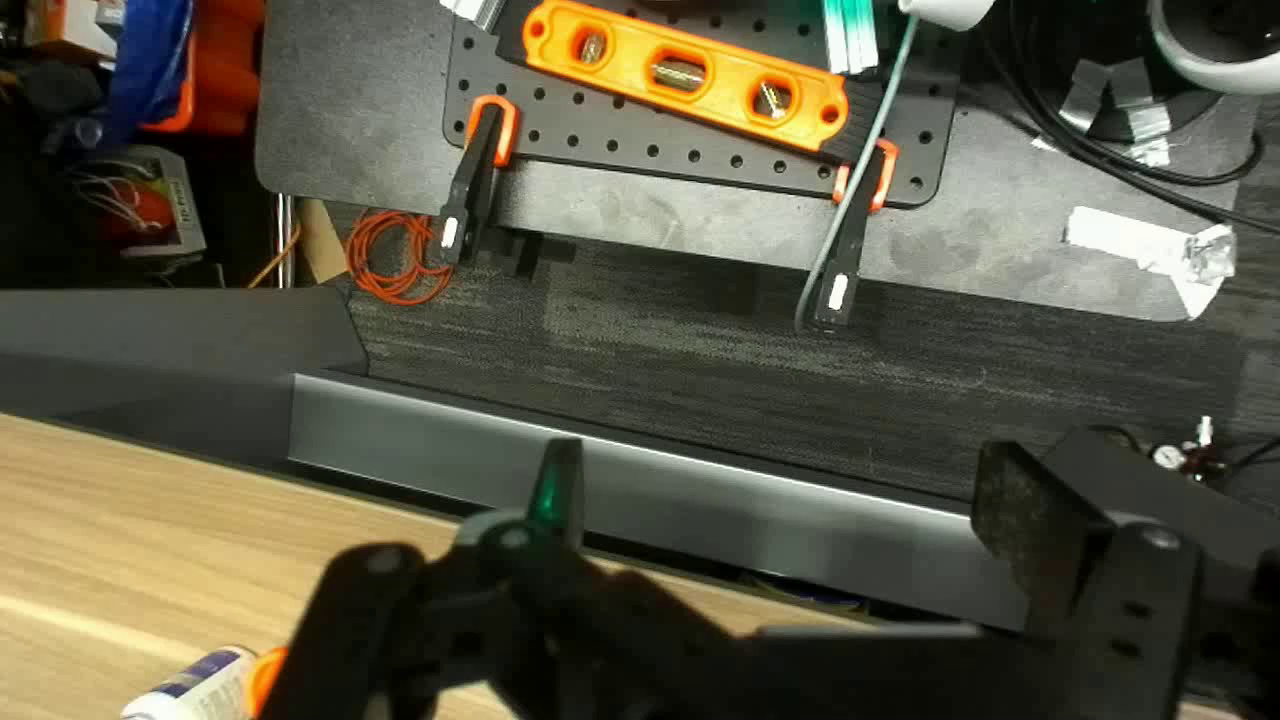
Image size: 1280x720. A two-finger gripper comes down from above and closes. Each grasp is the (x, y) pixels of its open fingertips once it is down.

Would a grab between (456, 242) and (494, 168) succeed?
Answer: No

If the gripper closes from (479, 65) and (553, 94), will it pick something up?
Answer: No

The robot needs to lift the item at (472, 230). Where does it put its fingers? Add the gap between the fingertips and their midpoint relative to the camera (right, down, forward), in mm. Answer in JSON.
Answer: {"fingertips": [[441, 197], [506, 203]], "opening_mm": 45, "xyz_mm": [-108, -105, 468]}

